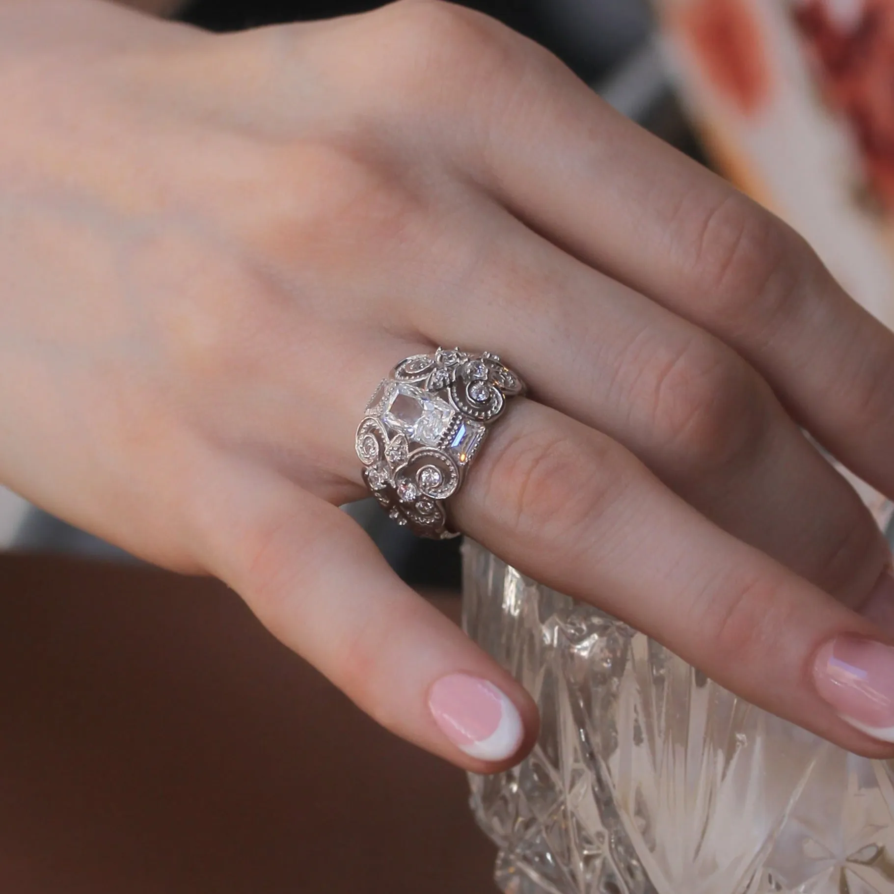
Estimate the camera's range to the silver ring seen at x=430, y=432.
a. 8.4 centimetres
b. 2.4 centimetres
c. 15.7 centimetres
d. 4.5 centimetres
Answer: c
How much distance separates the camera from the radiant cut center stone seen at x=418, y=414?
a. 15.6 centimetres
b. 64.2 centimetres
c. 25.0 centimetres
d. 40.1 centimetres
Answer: a
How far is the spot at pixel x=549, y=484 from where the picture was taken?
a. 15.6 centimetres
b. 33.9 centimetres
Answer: a
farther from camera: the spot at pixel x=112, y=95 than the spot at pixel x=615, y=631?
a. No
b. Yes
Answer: b
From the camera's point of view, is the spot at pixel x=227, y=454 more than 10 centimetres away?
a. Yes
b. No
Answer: a
